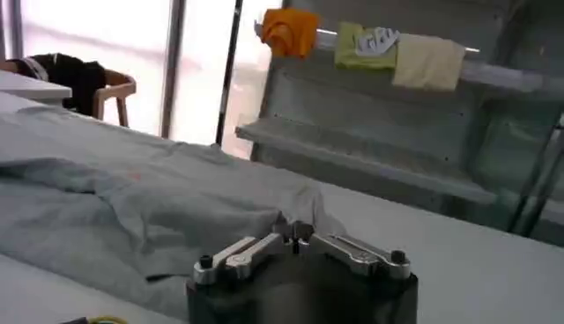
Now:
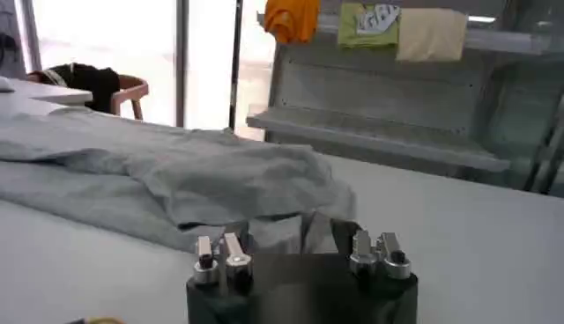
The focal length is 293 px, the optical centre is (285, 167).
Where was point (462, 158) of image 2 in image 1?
[450, 187]
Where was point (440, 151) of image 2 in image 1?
[429, 179]
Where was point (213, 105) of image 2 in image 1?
[202, 110]
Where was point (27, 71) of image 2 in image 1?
[7, 58]
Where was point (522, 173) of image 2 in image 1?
[508, 207]
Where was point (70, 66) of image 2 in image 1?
[54, 57]
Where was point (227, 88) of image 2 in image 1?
[218, 94]
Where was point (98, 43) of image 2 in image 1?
[86, 36]
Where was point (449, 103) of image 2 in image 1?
[440, 130]
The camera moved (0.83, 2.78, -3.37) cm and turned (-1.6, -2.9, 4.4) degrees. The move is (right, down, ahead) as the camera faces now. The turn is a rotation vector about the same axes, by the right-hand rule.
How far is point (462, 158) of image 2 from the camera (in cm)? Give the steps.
In image 1: (450, 187)
Lens distortion: small
Corrected for the turn = (450, 187) rotated by (1.6, 2.9, -4.4) degrees = (471, 166)
Parallax in x = 471 − 462 = 9 px, too small to triangulate
Depth by eye ≈ 95.8 cm
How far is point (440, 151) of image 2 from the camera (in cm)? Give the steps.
In image 1: (429, 179)
Lens distortion: small
Corrected for the turn = (429, 179) rotated by (1.6, 2.9, -4.4) degrees = (448, 159)
Parallax in x = 448 − 440 = 8 px, too small to triangulate
Depth by eye ≈ 96.5 cm
